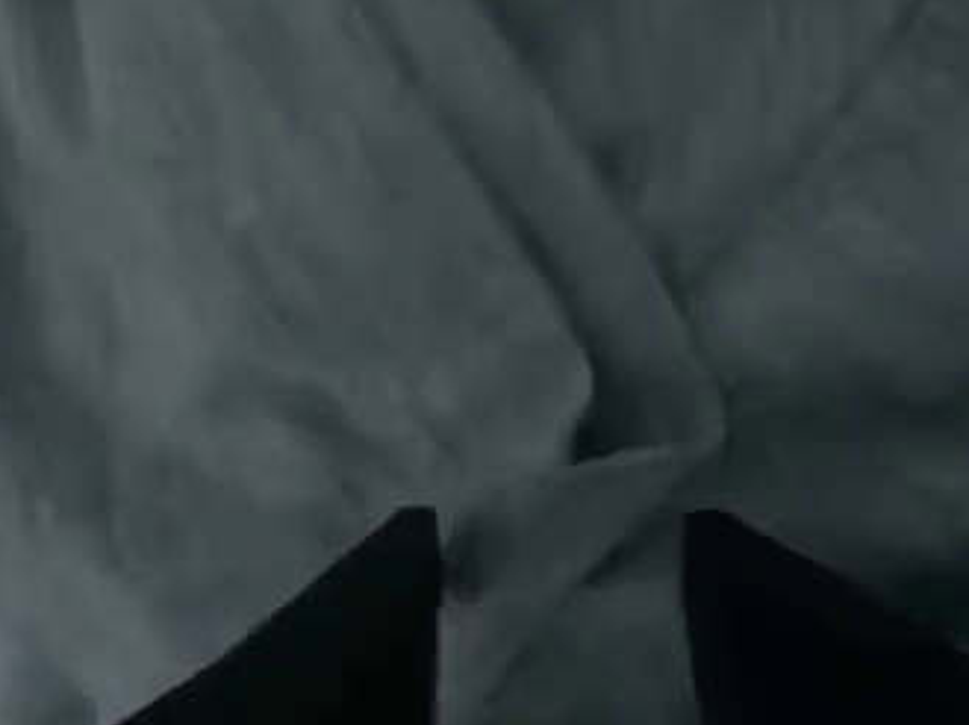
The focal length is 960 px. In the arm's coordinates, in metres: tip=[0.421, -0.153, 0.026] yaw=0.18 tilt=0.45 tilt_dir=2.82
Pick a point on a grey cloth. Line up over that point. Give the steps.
Grey cloth: pixel (558, 193)
Where the gripper would land: (630, 509)
Gap right in the picture ~ -0.011 m
Gap up in the picture ~ 0.043 m
Picture right, in the arm's axes = (cos(yaw), sin(yaw)) = (cos(0.18), sin(0.18)) = (0.984, 0.179)
Picture up, in the arm's axes = (-sin(yaw), cos(yaw)) = (-0.179, 0.984)
Move = gap right * picture right + gap up * picture up = -0.011 * (0.984, 0.179) + 0.043 * (-0.179, 0.984) = (-0.019, 0.040) m
Target = tip + move = (0.421, -0.153) + (-0.019, 0.040) = (0.402, -0.113) m
Distance to move = sqrt((-0.019)**2 + 0.040**2) = 0.044 m
Lined up before the move (within 0.02 m)? 0.044 >= 0.02, so no
